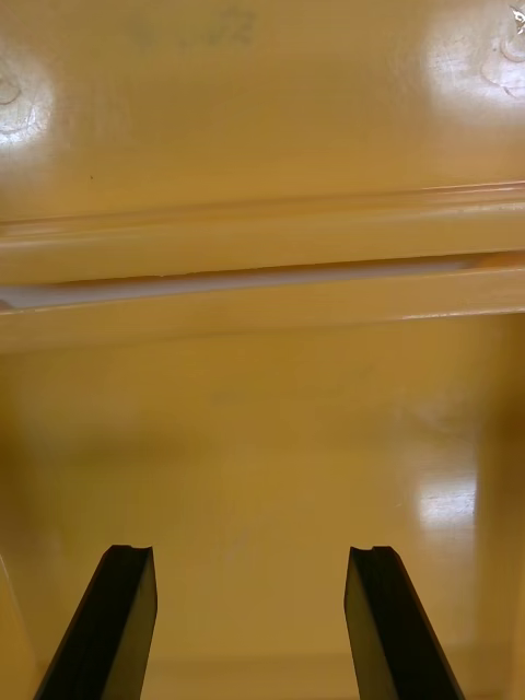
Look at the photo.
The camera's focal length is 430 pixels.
The estimated depth of the spot at 201,563 from the camera is 9.8 in.
Comparing the spot at 354,401 and the spot at 258,313, the smaller distance from the camera belongs to the spot at 258,313.
Measured in 3D, the distance from the spot at 258,313 to the spot at 195,375 is 3.3 in.
Comparing the spot at 373,508 with the spot at 175,173, the object at greater depth is the spot at 373,508.
The spot at 433,503 and the spot at 354,401 sit about 3.0 in from each other.
